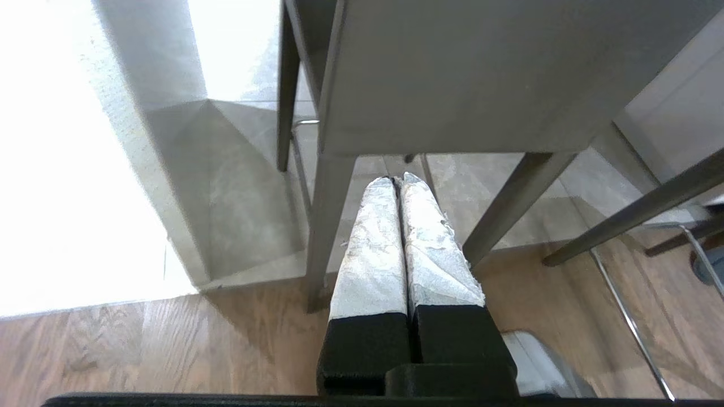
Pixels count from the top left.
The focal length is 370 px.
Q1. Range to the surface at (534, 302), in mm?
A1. 1010 mm

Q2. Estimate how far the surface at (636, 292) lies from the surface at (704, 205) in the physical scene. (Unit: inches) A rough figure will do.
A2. 21 in

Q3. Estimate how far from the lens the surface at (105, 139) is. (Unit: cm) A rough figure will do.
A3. 101 cm

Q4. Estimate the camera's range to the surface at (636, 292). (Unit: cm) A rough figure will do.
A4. 109 cm

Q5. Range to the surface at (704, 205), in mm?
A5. 1308 mm

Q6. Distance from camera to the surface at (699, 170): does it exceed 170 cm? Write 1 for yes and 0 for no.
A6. 0

